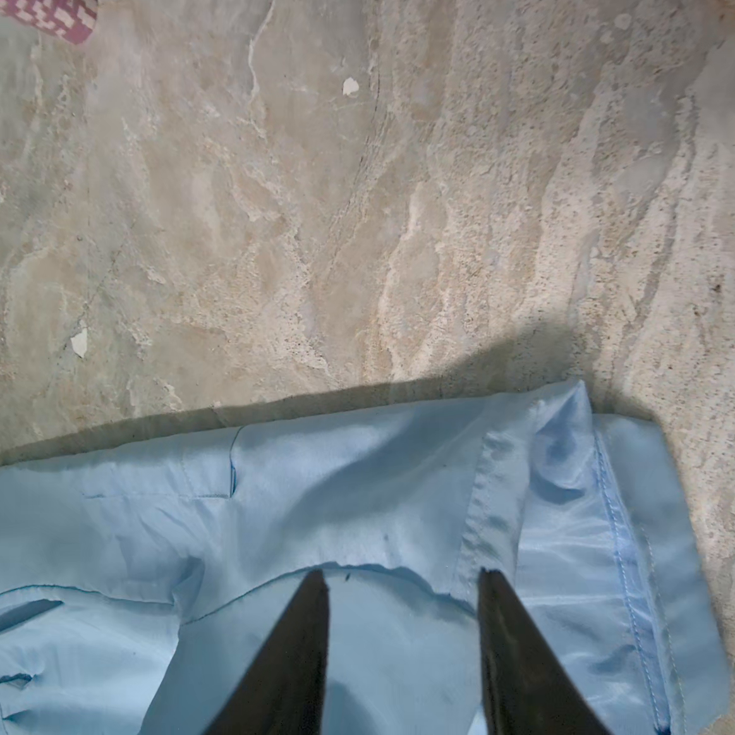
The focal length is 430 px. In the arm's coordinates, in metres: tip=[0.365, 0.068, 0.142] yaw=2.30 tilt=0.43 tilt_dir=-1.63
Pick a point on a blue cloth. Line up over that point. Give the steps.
Blue cloth: pixel (74, 567)
Spot straight below the gripper: (459, 446)
Offset right in the picture ≈ -0.287 m
Offset up in the picture ≈ -0.135 m
Picture right, in the arm's axes = (cos(yaw), sin(yaw)) = (cos(2.30), sin(2.30)) = (-0.666, 0.746)
Picture up, in the arm's axes = (-sin(yaw), cos(yaw)) = (-0.746, -0.666)
Move = offset right * picture right + offset up * picture up = -0.287 * (-0.666, 0.746) + (-0.135) * (-0.746, -0.666) = (0.292, -0.124) m
Target = tip + move = (0.365, 0.068) + (0.292, -0.124) = (0.657, -0.056) m
Length of the move = sqrt(0.292^2 + (-0.124)^2) = 0.317 m
Lined up before the move (within 0.02 m)? 0.317 >= 0.02, so no
